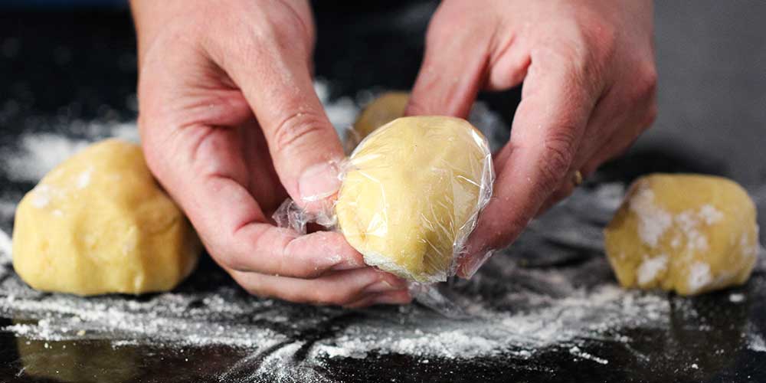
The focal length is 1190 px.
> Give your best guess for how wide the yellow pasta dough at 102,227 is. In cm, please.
9.0 centimeters wide.
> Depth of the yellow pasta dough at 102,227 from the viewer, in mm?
Roughly 586 millimeters.
